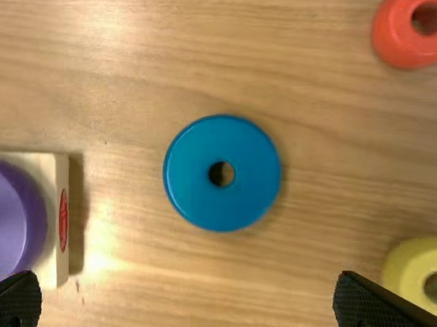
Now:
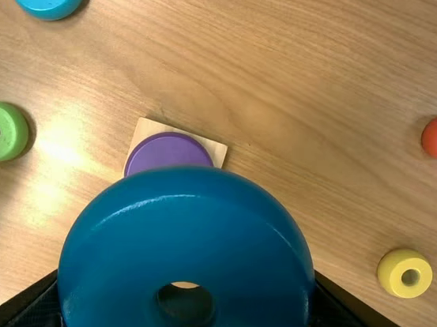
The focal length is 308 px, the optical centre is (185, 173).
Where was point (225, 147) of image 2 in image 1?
[53, 157]
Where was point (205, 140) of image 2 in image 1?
[22, 156]
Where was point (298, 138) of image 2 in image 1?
[171, 111]
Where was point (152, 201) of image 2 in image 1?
moved
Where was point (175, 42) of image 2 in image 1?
out of view
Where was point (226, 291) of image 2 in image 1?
moved
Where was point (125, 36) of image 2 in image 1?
out of view
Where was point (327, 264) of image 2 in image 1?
[290, 293]
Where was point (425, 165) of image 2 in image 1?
[397, 87]
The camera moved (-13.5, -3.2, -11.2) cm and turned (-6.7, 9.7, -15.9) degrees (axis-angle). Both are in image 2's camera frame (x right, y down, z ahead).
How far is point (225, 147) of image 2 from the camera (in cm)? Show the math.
In image 1: (53, 157)
Lens distortion: small
Without the rotation = (53, 157) rotated by (6.7, -9.7, 15.9) degrees = (-1, 70)
Parallax in x = -1 - 225 = -226 px
Pixels from centre = -1 - 185 = -186 px
Depth = (focal length * move right - pixels from centre * move ahead) / parallax = (308 * (-13.5) - (-186) * (-11.2)) / (-226) = (-4158 - 2083.2) / (-226) = -6241.2 / (-226) = 27.6 cm
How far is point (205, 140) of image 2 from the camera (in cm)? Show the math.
In image 1: (22, 156)
Lens distortion: small
Without the rotation = (22, 156) rotated by (6.7, -9.7, 15.9) degrees = (-38, 57)
Parallax in x = -38 - 205 = -243 px
Pixels from centre = -38 - 185 = -223 px
Depth = (focal length * move right - pixels from centre * move ahead) / parallax = (308 * (-13.5) - (-223) * (-11.2)) / (-243) = (-4158 - 2497.6) / (-243) = -6655.6 / (-243) = 27.4 cm
